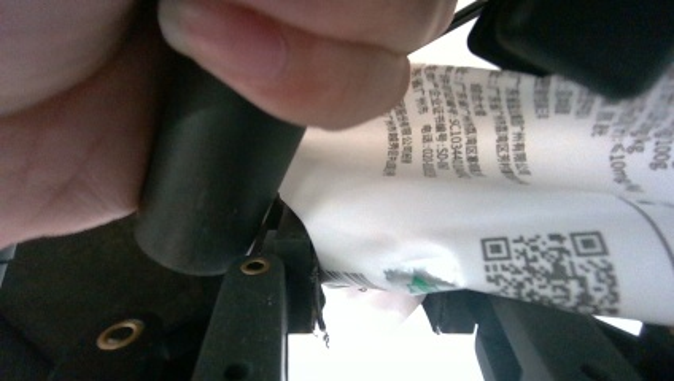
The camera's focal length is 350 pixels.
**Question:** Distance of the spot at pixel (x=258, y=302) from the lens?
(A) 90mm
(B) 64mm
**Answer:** B

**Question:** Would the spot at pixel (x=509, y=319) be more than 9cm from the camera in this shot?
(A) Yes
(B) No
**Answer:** B

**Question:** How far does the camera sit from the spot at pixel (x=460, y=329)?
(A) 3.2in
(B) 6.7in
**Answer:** A

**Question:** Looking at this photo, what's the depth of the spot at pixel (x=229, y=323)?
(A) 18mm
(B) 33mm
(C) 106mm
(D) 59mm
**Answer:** D

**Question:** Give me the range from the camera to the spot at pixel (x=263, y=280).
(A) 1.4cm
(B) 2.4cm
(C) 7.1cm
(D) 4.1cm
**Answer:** C

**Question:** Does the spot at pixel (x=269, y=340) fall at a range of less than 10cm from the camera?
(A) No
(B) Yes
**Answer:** B

